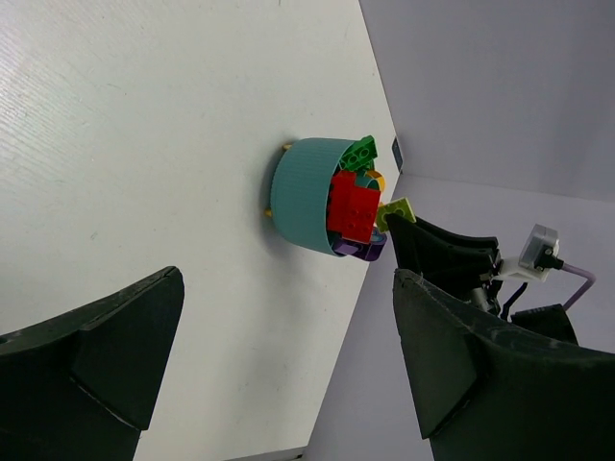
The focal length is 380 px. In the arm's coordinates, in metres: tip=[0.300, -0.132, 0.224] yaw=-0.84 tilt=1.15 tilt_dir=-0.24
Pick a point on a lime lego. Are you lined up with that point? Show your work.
Lime lego: pixel (398, 209)
Going straight down, the gripper lands at: (14, 207)
Error right in the picture ≈ 0.318 m
Error up in the picture ≈ -0.059 m
Picture right, in the arm's axes = (cos(yaw), sin(yaw)) = (cos(-0.84), sin(-0.84)) = (0.667, -0.745)
Picture up, in the arm's axes = (-sin(yaw), cos(yaw)) = (0.745, 0.667)
Move = error right × picture right + error up × picture up = 0.318 × (0.667, -0.745) + (-0.059) × (0.745, 0.667) = (0.168, -0.276) m
Target = tip + move = (0.300, -0.132) + (0.168, -0.276) = (0.468, -0.408) m
Distance to move = √(0.168² + (-0.276)²) = 0.323 m
Lined up (within 0.02 m)? 0.323 ≥ 0.02, so no
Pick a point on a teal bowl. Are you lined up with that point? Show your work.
Teal bowl: pixel (303, 197)
Going straight down, the gripper lands at: (14, 207)
Error right in the picture ≈ 0.256 m
Error up in the picture ≈ -0.041 m, after correcting for the viewing angle (in raw pixels, the point is above the landing spot)
Picture right, in the arm's axes = (cos(yaw), sin(yaw)) = (cos(-0.84), sin(-0.84)) = (0.667, -0.745)
Picture up, in the arm's axes = (-sin(yaw), cos(yaw)) = (0.745, 0.667)
Move = error right × picture right + error up × picture up = 0.256 × (0.667, -0.745) + (-0.041) × (0.745, 0.667) = (0.140, -0.218) m
Target = tip + move = (0.300, -0.132) + (0.140, -0.218) = (0.440, -0.350) m
Distance to move = √(0.140² + (-0.218)²) = 0.259 m
Lined up (within 0.02 m)? 0.259 ≥ 0.02, so no
